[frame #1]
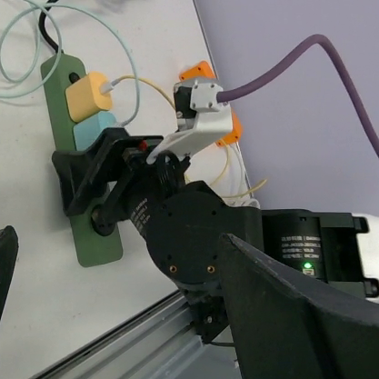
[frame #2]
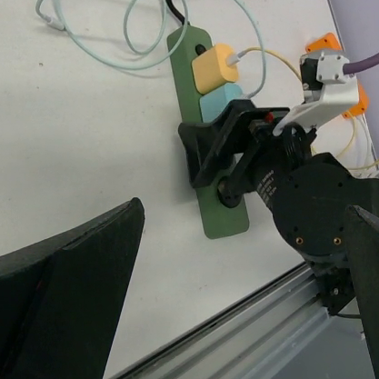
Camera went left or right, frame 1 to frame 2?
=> left
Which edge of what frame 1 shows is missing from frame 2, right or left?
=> right
